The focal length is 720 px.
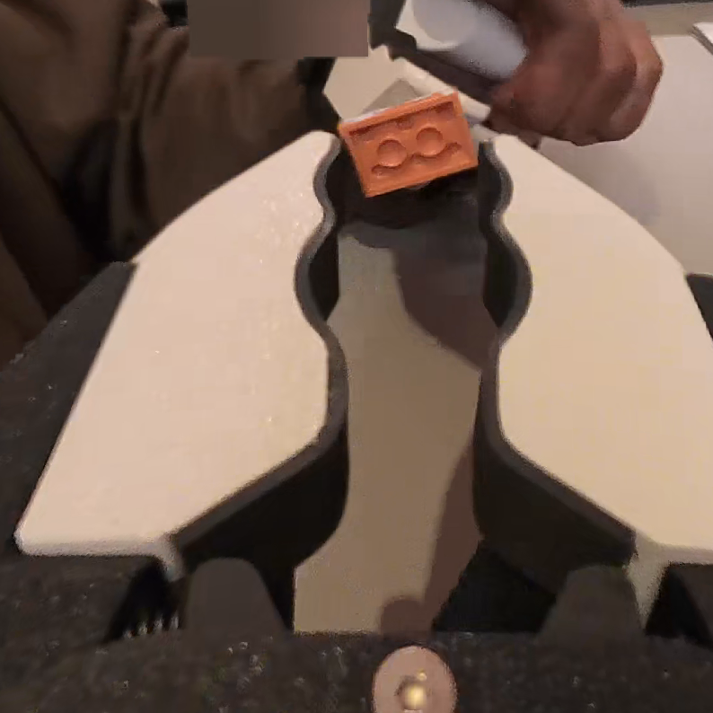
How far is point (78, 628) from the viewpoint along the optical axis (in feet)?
0.214

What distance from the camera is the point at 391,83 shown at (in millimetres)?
165

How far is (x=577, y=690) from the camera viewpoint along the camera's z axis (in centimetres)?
5.6

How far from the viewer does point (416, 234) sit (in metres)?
0.370

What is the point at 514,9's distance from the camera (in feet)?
0.736

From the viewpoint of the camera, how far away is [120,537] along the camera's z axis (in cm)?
7.1

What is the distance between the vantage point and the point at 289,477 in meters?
0.074
